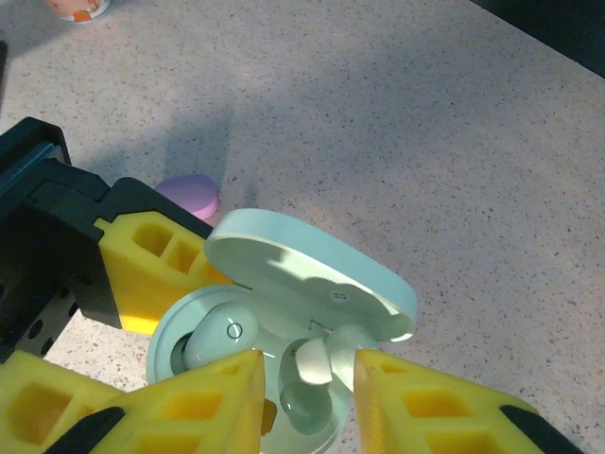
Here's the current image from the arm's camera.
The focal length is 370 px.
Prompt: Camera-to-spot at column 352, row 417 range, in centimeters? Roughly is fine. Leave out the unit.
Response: 29

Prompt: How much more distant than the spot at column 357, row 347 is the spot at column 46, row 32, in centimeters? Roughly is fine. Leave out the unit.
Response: 33

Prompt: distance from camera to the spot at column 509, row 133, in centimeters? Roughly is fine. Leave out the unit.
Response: 40

